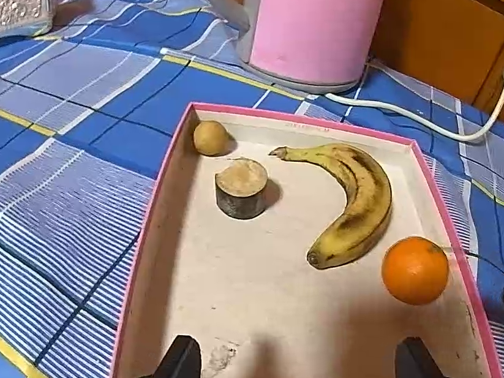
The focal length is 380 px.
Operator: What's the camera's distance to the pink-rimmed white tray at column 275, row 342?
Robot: 7.4 inches
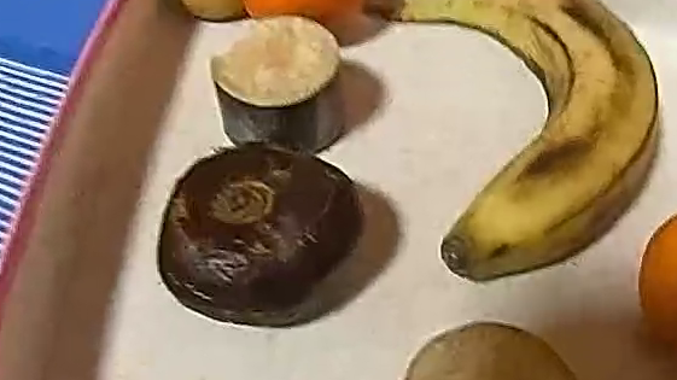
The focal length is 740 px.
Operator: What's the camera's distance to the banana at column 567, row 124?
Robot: 7.0 inches
